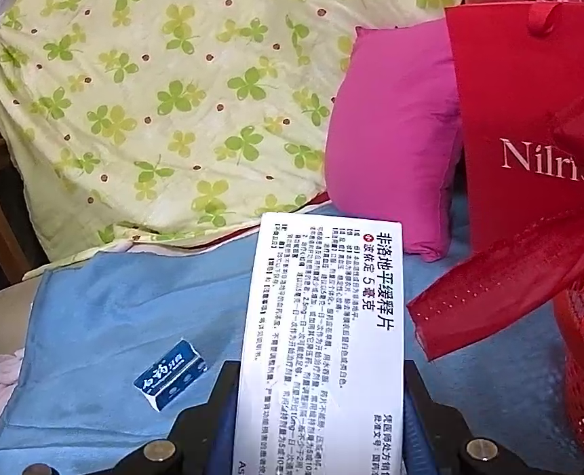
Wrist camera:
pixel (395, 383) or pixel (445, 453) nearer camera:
pixel (445, 453)
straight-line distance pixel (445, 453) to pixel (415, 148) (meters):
0.512
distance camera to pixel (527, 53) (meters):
0.297
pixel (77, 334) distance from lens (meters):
0.684
